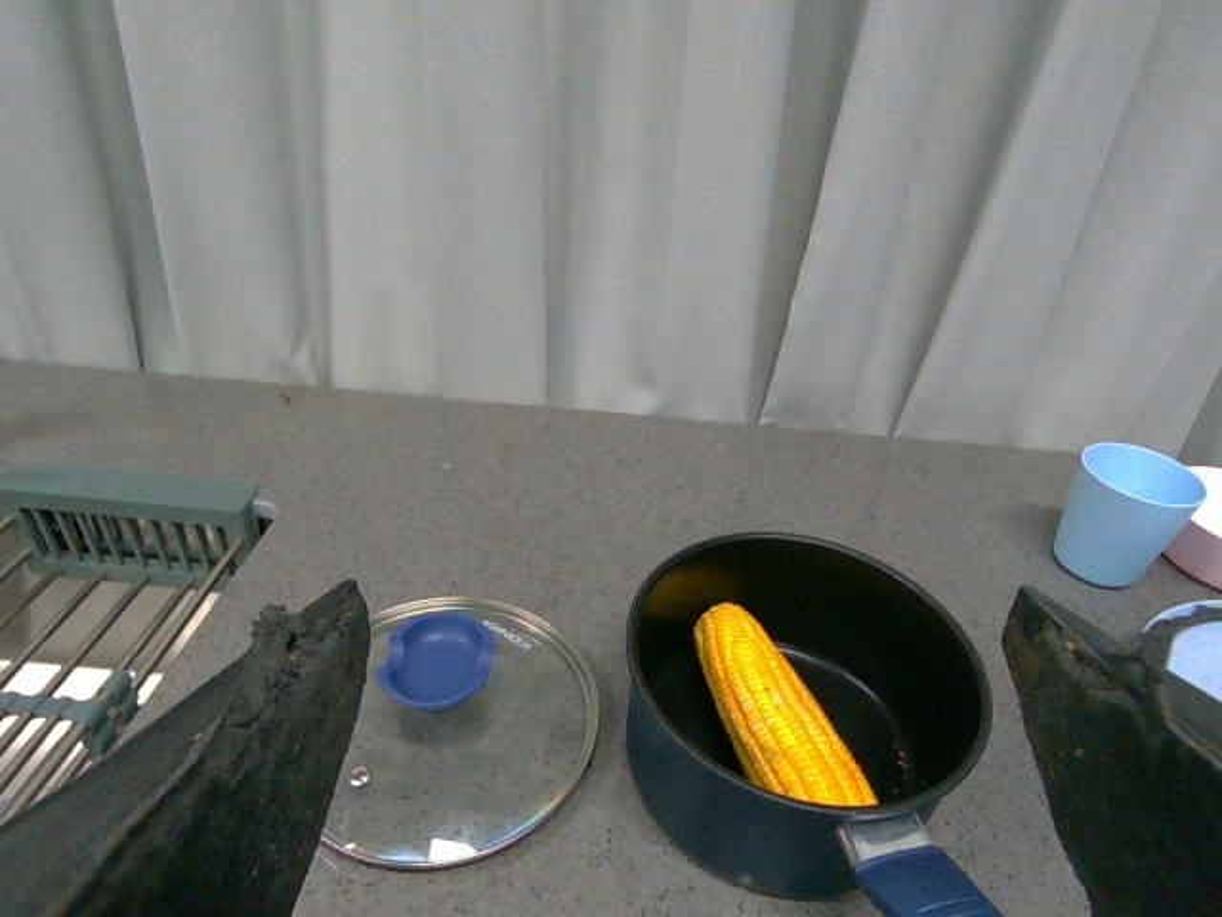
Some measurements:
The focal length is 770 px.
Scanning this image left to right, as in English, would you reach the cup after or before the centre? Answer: after
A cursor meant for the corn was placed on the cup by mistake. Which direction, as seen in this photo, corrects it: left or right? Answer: left
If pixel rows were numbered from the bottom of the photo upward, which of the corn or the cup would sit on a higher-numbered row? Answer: the cup
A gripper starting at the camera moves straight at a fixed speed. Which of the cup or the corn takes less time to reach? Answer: the corn
